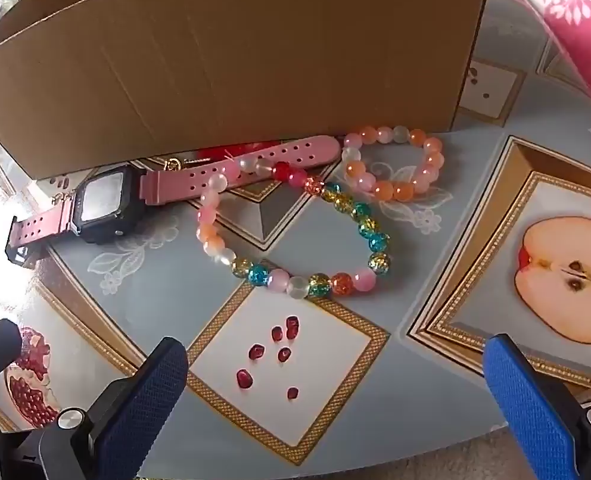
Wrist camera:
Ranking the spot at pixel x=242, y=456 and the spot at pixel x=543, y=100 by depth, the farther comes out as the spot at pixel x=543, y=100.
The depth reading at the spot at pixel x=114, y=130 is 0.189 metres.
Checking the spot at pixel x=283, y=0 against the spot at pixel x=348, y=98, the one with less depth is the spot at pixel x=283, y=0.
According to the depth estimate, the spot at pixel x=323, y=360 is 0.142 metres from the camera.
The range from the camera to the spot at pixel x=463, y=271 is 0.151 metres.
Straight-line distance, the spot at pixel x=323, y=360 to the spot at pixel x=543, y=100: 0.211 metres.
